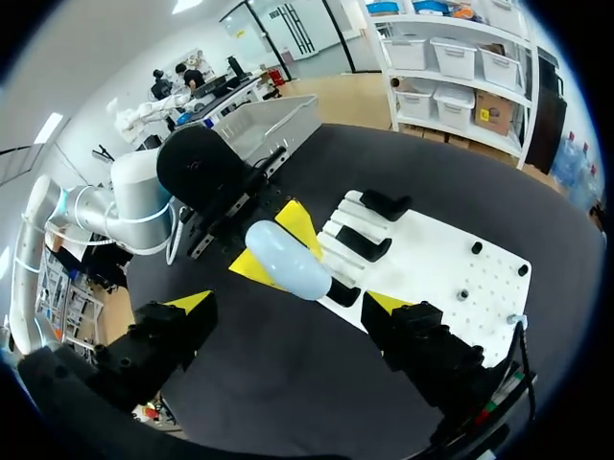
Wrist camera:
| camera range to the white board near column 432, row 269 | 7.2 inches |
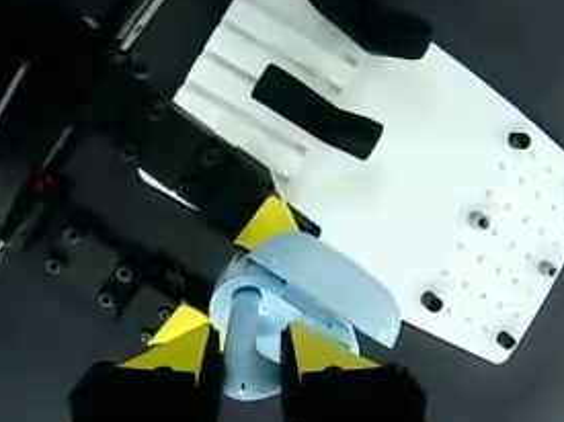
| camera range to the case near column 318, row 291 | 4.3 inches |
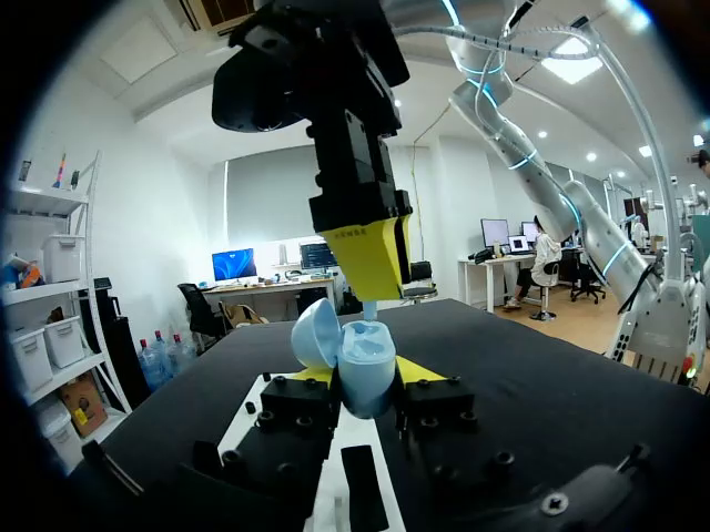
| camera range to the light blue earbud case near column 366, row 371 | 3.6 inches |
